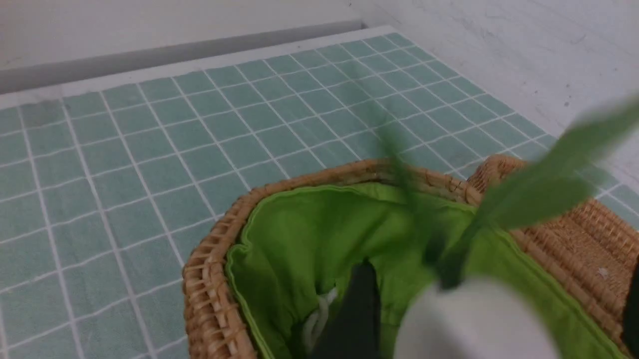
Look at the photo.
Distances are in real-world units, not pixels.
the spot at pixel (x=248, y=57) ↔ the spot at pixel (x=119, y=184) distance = 28 cm
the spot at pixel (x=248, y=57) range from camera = 62 cm
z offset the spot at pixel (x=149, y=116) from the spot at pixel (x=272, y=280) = 27 cm
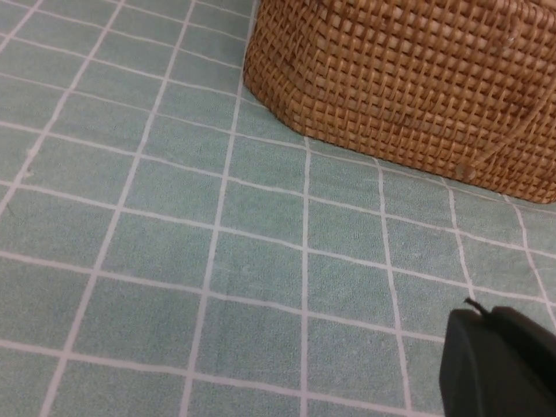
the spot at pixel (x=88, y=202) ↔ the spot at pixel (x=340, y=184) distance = 16 cm
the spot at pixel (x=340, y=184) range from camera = 34 cm
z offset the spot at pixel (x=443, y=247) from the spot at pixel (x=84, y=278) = 9 cm
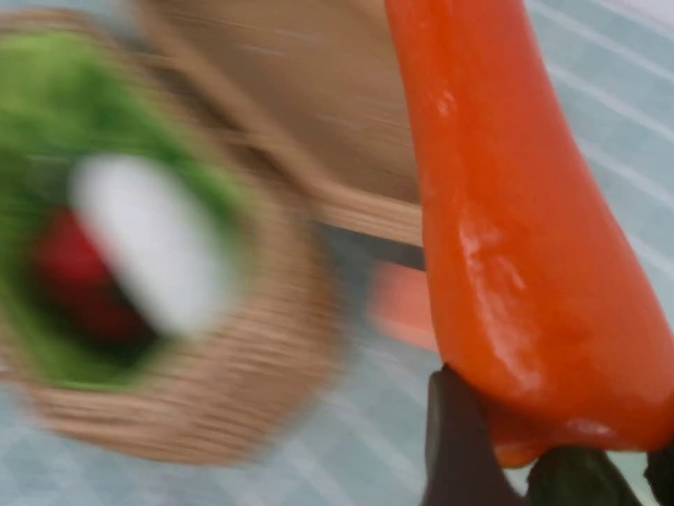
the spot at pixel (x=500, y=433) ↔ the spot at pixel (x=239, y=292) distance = 21 cm
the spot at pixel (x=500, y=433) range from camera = 10 cm
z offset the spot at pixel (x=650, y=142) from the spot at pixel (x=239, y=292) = 14 cm
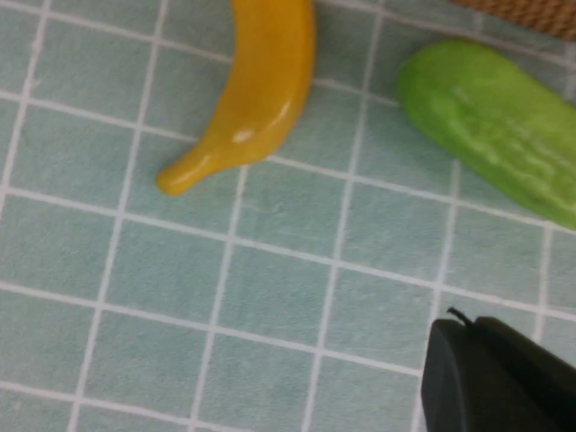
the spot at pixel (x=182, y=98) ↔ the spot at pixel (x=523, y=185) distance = 15 cm
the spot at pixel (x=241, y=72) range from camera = 23 cm
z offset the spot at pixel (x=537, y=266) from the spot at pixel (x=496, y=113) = 5 cm
